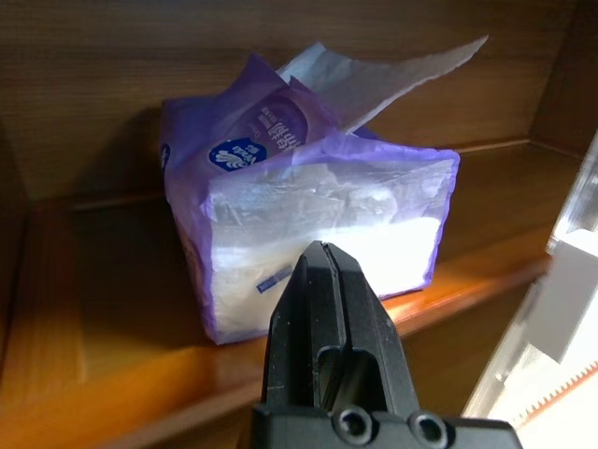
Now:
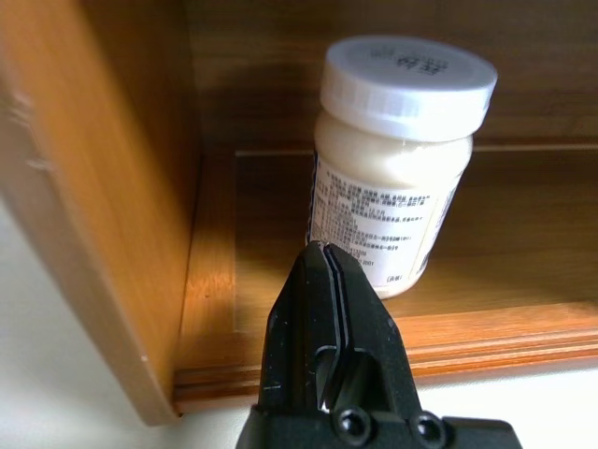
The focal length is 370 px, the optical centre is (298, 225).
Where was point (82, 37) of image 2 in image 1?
out of view
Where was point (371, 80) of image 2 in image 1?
hidden
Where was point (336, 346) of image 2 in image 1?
on the gripper
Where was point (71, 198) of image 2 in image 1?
out of view
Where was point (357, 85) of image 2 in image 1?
hidden
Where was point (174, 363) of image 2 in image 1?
out of view
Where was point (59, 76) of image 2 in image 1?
out of view
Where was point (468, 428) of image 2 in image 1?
on the gripper
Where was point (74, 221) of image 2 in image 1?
out of view
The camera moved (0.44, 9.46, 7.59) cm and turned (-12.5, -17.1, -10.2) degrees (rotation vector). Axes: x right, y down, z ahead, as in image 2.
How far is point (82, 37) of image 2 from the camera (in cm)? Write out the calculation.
Same point in image 1: out of view, so can't triangulate
Depth ≈ 7.0 cm
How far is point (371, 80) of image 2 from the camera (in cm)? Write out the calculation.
Same point in image 1: hidden, so can't triangulate
Depth ≈ 10.6 cm
